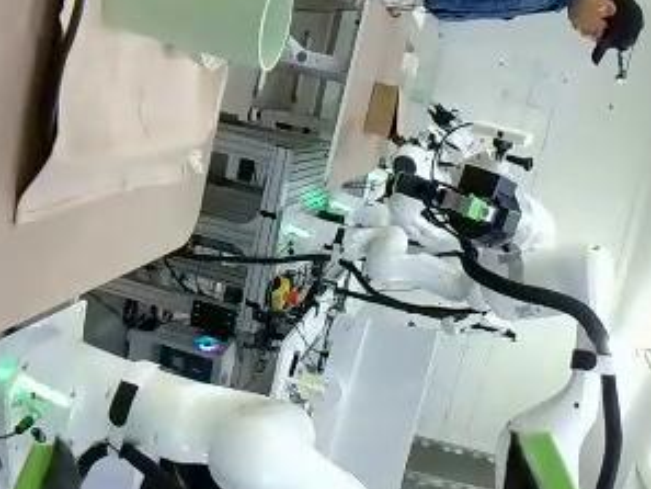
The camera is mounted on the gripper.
Question: Figure out whether point (584, 77) or point (226, 286) is nearer the camera.
Answer: point (226, 286)

Question: Give me the direct distance from point (147, 367) to point (584, 77). Measure in centimetres. A rough figure will do. Number only.
Answer: 446

Question: I'd like to know which is nearer the camera: point (147, 367) or point (101, 106).
Answer: point (101, 106)

Question: Relative to the camera, is point (546, 123) nearer than point (95, 47)?
Answer: no

Question: I need the actual distance from point (101, 106) to point (226, 286), not the on-screen one. Measure in centimetres. A rough figure will do. Number only.
Answer: 189

